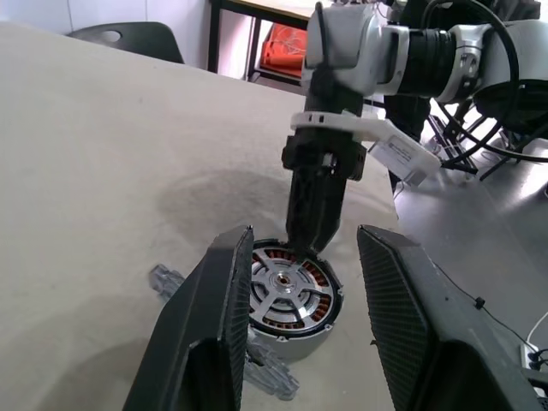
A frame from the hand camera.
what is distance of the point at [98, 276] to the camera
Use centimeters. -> 26.0
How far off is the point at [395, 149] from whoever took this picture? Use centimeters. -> 24.3
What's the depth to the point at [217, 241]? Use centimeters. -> 9.0
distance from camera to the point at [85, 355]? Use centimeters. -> 21.3
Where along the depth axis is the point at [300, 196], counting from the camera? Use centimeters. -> 27.5
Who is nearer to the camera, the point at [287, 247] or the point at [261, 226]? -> point at [287, 247]
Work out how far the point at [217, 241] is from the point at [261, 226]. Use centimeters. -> 25.4
